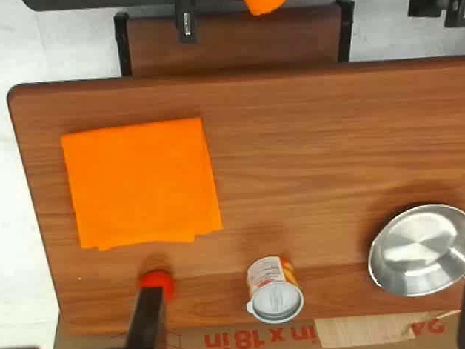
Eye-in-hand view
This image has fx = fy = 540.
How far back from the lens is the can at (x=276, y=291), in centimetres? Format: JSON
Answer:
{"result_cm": 63.1}
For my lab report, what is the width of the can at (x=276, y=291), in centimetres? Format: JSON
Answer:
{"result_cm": 6.2}
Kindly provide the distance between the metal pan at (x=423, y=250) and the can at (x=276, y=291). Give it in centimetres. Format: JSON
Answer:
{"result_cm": 19.0}
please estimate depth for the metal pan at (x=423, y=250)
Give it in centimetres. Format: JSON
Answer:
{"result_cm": 66.1}
